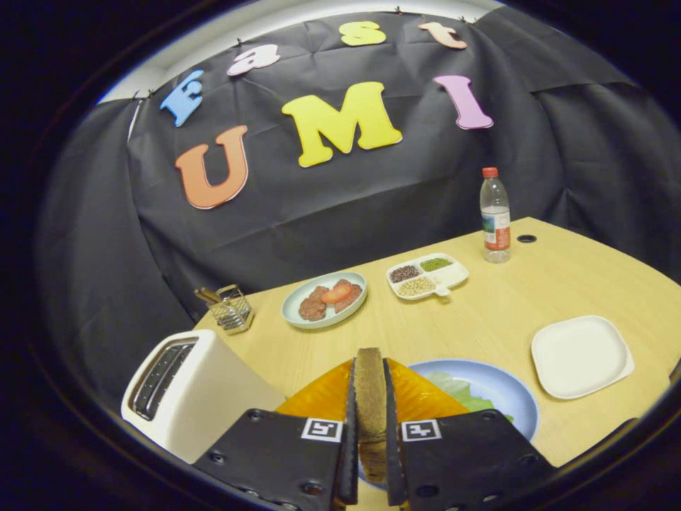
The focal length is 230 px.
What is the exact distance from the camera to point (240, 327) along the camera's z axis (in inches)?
19.62

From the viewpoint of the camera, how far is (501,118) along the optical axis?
56.4 cm

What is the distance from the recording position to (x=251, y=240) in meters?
0.774

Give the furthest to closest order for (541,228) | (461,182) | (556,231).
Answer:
(461,182) > (541,228) > (556,231)

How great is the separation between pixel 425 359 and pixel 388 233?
1.810ft

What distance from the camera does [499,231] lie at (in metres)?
0.394

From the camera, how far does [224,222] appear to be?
2.481 feet

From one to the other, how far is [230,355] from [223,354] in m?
0.010

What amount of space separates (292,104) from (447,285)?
2.699ft

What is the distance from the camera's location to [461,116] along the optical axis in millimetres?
596

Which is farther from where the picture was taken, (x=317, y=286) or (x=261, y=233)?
(x=261, y=233)

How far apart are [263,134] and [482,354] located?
2.984 ft

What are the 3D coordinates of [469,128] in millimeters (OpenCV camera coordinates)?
(445, -546, 611)

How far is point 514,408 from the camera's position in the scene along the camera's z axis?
123 mm

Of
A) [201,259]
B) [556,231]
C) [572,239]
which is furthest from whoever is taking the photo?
[201,259]

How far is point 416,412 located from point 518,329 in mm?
296

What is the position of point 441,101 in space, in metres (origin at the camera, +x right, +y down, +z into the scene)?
(0.330, -0.659, 0.583)

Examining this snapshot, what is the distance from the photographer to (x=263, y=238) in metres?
0.771

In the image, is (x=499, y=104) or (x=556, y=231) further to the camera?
(x=499, y=104)

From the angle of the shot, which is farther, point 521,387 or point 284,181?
point 284,181

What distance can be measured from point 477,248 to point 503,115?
0.683m

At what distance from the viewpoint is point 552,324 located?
20.1 cm

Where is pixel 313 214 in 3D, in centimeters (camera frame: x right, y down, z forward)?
(-9.3, -15.4, 74.5)
